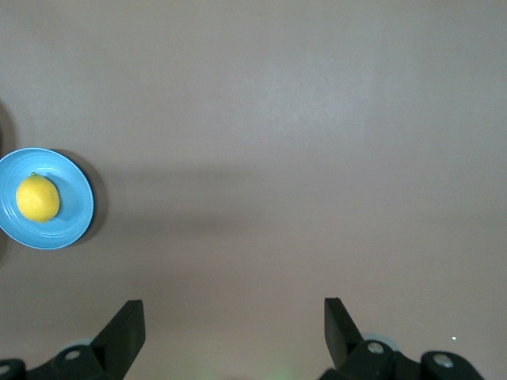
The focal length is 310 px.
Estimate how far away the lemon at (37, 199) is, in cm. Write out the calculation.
Actual span ~ 7.6 cm
Opposite edges: (21, 183), (53, 215)
Apparent span = sqrt((53 - 21)**2 + (215 - 183)**2) = 45 px
Distance from the camera = focal length * actual span / apparent span = 310 * 7.6 / 45 = 52.4 cm
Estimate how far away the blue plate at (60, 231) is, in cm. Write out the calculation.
Actual span ~ 19.2 cm
Opposite edges: (46, 150), (46, 248)
Apparent span = 248 - 150 = 98 px
Distance from the camera = focal length * actual span / apparent span = 310 * 19.2 / 98 = 60.7 cm
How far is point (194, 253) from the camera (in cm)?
61.9
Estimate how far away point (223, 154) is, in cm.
58.2
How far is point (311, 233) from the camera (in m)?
0.61
